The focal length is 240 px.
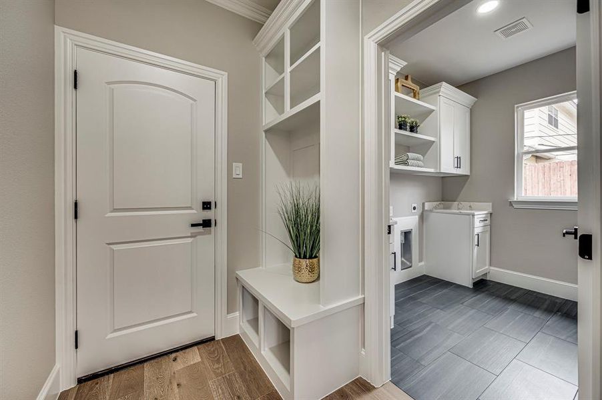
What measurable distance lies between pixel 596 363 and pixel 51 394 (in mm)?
2326

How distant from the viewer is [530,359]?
1.66 metres

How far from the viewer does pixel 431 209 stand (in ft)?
11.1

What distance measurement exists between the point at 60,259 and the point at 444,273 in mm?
3702

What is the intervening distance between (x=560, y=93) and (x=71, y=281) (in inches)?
183

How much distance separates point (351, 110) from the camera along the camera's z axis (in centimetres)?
142

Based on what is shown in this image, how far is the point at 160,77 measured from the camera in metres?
1.65

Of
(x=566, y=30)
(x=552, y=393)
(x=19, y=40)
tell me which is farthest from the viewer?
(x=566, y=30)

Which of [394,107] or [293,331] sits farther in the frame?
[394,107]

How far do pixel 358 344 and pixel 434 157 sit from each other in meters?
2.42

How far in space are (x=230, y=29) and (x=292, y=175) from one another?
1243mm

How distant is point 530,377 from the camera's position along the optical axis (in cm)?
149

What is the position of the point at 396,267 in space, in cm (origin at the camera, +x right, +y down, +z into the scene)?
(118, 83, 301)

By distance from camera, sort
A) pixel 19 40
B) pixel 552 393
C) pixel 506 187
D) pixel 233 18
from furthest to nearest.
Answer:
pixel 506 187
pixel 233 18
pixel 552 393
pixel 19 40

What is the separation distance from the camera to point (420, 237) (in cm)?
331

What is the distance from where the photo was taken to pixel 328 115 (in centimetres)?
133

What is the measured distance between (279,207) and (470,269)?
2443 mm

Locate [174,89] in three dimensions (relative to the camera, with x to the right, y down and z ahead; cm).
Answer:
(-87, -77, 169)

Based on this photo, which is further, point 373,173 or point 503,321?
point 503,321

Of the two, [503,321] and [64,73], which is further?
[503,321]

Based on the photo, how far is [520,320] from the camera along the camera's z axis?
7.18ft

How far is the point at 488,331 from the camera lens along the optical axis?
2.01 meters

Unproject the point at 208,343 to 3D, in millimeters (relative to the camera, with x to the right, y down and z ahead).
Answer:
(-680, 1058, 1800)
